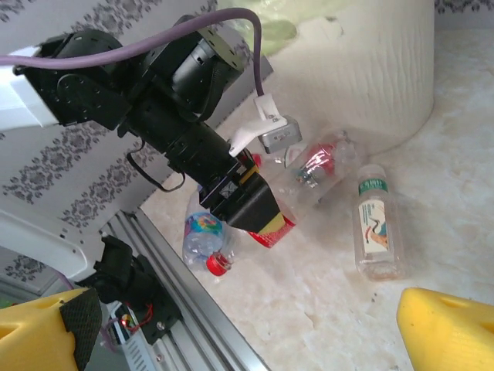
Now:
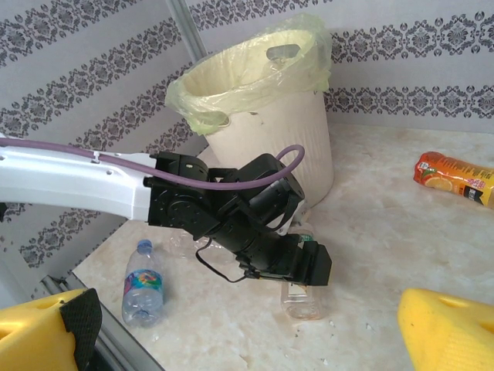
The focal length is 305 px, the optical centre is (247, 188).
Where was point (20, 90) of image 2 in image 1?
[67, 18]
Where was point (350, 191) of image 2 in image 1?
[455, 123]
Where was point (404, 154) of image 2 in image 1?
out of view
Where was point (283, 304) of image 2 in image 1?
[359, 265]
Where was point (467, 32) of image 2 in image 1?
out of view
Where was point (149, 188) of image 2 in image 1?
moved
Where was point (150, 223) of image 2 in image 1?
moved
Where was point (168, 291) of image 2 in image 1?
[230, 235]
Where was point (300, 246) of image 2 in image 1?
moved
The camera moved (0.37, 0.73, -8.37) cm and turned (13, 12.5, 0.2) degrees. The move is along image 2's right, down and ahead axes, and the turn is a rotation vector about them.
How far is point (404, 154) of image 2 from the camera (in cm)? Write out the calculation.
Same point in image 1: out of view, so can't triangulate
Estimated depth ≈ 65.7 cm
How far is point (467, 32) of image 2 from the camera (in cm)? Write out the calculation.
Same point in image 1: out of view, so can't triangulate
Estimated depth ≈ 53.3 cm
